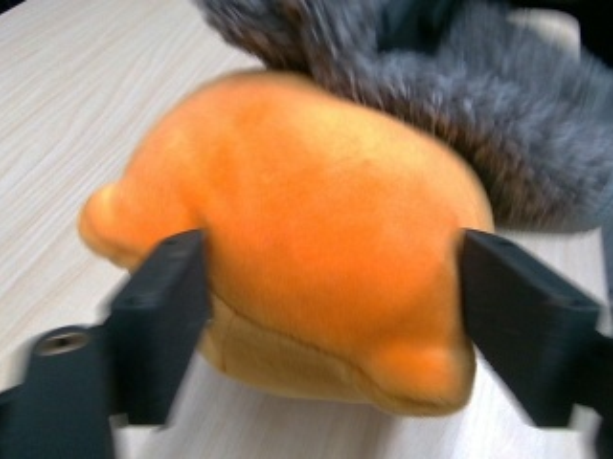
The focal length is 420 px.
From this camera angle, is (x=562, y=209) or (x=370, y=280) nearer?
(x=370, y=280)

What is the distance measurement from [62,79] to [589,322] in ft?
1.38

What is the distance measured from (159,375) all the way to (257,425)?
11.6 centimetres

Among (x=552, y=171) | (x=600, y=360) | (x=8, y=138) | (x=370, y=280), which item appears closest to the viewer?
(x=600, y=360)

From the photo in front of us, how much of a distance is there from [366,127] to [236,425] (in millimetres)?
131

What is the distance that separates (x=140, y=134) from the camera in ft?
0.99

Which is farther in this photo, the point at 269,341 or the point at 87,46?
the point at 87,46

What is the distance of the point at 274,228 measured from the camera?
0.303 feet

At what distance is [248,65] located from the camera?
1.166 feet

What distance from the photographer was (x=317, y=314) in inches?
3.62

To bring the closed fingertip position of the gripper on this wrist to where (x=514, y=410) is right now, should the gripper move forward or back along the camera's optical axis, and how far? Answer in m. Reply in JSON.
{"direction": "forward", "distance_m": 0.055}

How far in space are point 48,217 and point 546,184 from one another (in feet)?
0.87

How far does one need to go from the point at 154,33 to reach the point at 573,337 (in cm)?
44.5

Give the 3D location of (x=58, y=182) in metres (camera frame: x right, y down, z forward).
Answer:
(-0.166, -0.031, 0.272)

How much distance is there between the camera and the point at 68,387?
0.05 metres

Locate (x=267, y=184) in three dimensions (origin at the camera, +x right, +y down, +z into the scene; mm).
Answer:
(-9, -10, 94)

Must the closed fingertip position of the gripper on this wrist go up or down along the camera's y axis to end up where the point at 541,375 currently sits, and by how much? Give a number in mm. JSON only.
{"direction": "down", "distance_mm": 17}

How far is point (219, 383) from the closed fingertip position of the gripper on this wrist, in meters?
0.10

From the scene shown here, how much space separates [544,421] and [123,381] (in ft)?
0.24

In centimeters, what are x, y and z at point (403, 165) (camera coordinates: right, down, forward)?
(2.1, -1.4, 9.2)

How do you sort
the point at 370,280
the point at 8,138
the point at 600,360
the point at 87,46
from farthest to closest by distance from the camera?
the point at 87,46 > the point at 8,138 > the point at 370,280 > the point at 600,360

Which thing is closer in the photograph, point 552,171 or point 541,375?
point 541,375

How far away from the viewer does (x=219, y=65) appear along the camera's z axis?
14.09 inches

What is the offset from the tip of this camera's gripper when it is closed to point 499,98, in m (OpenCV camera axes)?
(0.049, -0.045, 0.006)

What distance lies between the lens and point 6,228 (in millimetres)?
248

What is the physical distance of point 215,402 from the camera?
17.6 centimetres

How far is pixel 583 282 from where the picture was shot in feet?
0.68
